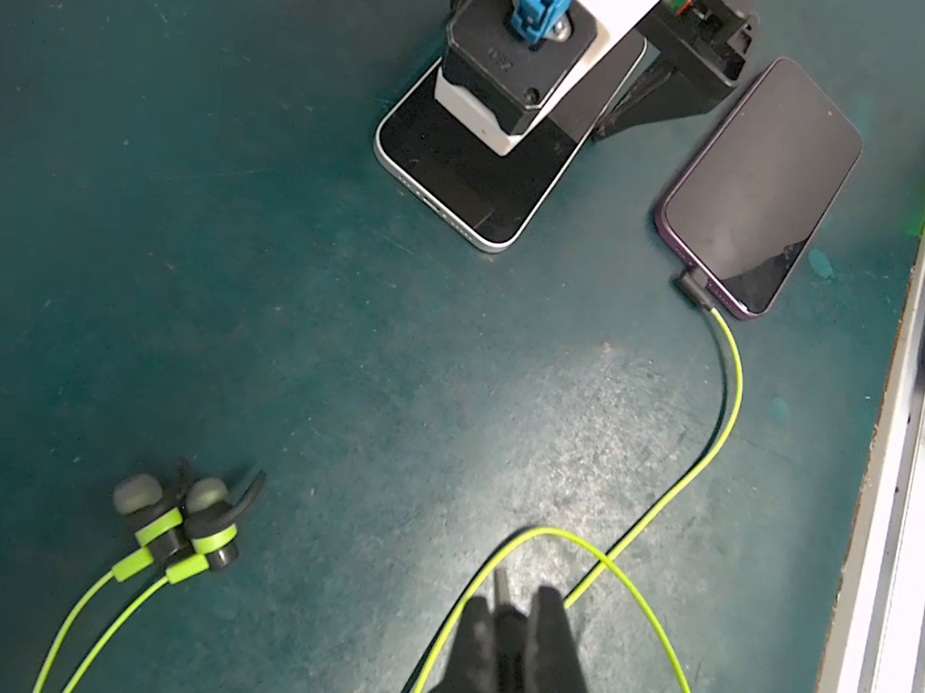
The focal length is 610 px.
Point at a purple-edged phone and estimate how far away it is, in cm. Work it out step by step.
Location: (743, 206)
Endpoints: (706, 142), (815, 229)
Size in pixels = √((815 − 706)² + (229 − 142)²) = 139 px
Actual size ≈ 7.5 cm
Distance = focal length × actual size / size in pixels = 610 × 7.5 / 139 = 32.9 cm
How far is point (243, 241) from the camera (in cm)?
22.2
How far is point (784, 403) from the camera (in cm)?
29.1
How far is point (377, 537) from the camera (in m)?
0.210
